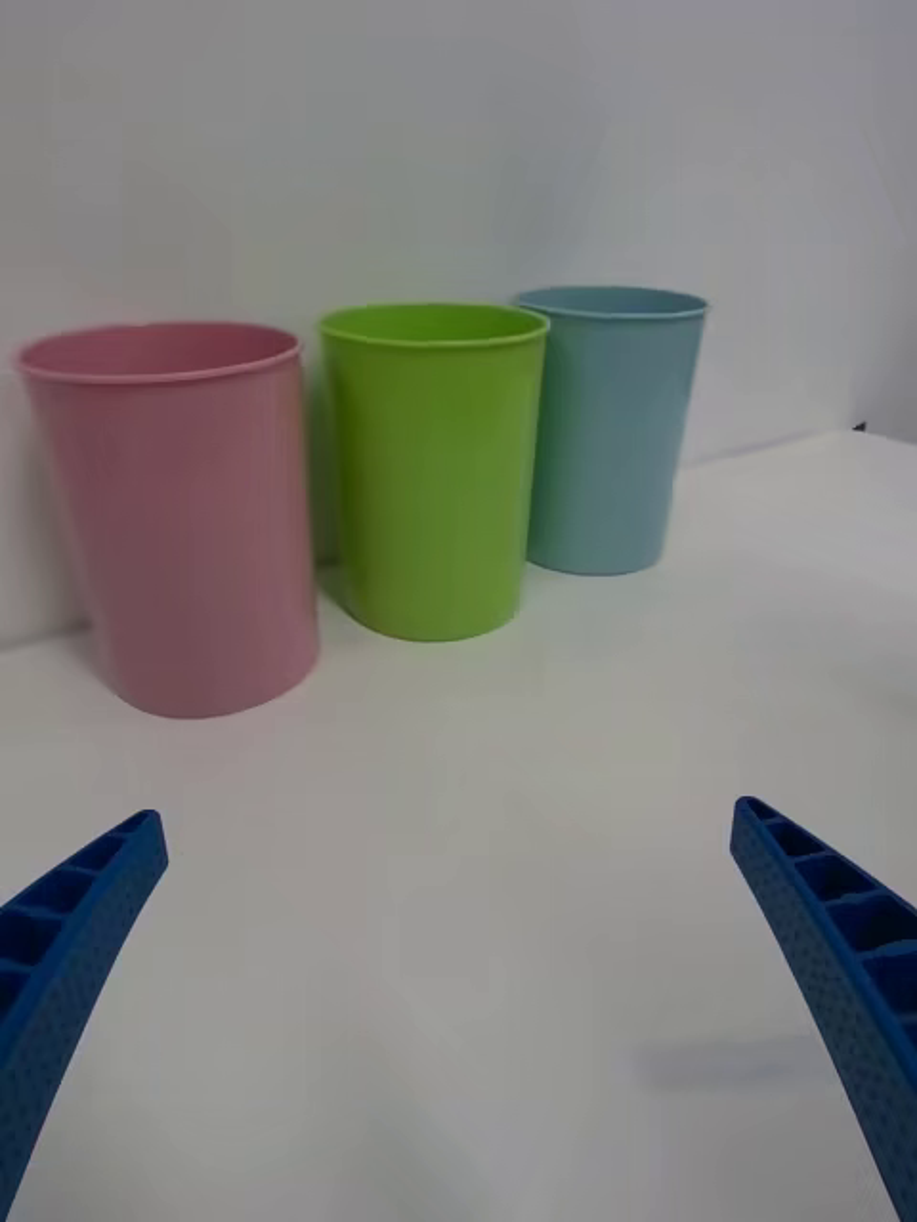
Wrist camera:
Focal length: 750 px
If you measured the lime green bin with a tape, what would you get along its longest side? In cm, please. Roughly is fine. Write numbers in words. twenty-six centimetres
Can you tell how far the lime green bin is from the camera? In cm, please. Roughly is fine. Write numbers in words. forty-nine centimetres
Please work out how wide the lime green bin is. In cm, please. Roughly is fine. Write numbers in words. fourteen centimetres
